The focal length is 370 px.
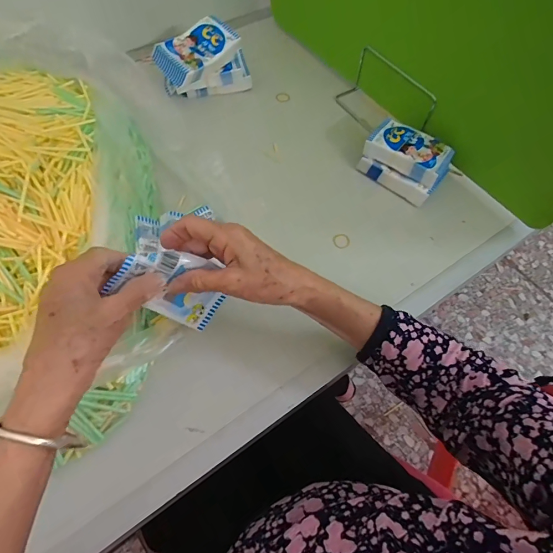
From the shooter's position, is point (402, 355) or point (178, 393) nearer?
point (402, 355)

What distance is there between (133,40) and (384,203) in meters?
0.550

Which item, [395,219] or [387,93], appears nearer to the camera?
[395,219]

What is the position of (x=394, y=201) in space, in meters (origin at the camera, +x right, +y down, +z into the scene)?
(0.161, -0.102, 0.512)

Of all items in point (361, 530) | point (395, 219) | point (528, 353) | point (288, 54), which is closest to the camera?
point (361, 530)

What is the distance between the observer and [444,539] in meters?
0.272

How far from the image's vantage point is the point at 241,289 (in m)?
0.319

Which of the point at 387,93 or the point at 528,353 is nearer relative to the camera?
the point at 387,93

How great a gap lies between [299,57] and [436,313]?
0.723 m

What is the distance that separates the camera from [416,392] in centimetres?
35.0

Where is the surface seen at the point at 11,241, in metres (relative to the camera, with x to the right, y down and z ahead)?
(-0.276, -0.037, 0.389)

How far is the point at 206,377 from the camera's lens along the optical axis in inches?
15.80

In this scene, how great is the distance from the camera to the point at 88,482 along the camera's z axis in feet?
1.116

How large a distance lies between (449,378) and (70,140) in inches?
18.87

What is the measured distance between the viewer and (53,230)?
1.291 ft

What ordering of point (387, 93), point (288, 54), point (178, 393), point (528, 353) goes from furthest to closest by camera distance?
1. point (528, 353)
2. point (288, 54)
3. point (387, 93)
4. point (178, 393)

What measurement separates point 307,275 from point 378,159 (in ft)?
0.854

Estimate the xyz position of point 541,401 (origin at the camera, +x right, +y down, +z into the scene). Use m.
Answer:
(0.212, 0.100, 0.299)

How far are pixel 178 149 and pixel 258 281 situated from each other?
28.2cm

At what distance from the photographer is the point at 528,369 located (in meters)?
0.941

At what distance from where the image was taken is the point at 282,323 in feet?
1.377

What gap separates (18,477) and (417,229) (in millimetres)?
478

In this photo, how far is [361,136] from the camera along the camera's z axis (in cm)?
54.7
